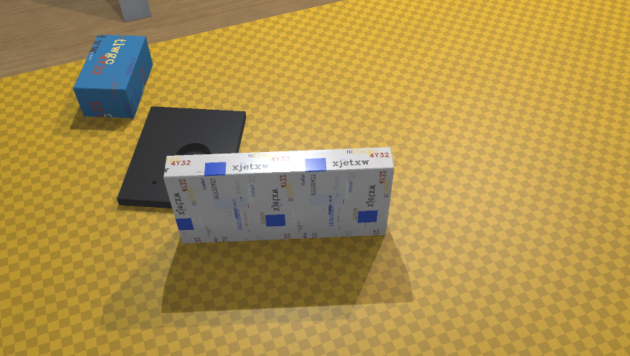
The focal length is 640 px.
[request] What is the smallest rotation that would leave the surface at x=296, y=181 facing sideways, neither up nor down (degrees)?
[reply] 0
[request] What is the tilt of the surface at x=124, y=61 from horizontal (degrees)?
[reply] 0
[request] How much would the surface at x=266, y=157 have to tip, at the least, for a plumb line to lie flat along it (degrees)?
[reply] 90
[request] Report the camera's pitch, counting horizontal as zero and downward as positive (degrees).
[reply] 49
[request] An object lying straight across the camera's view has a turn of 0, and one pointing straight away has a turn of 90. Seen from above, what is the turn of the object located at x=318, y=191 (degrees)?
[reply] 3
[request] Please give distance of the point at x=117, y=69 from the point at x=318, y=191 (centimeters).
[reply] 34
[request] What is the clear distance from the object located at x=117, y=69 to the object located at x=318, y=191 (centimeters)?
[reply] 19
